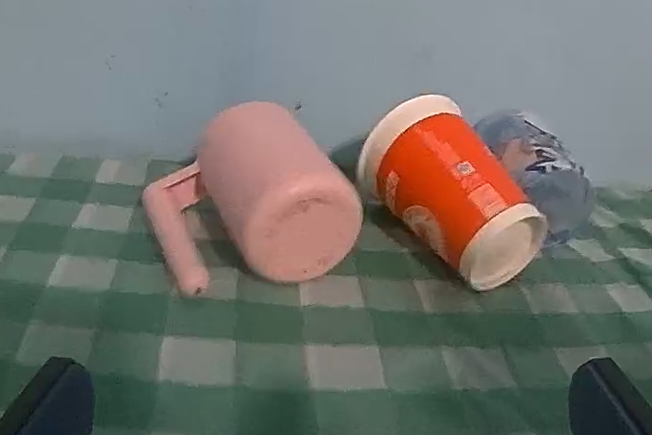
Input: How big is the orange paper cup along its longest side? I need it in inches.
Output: 5.2 inches
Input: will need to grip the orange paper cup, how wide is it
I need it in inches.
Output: 2.7 inches
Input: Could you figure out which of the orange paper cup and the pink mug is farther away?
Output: the orange paper cup
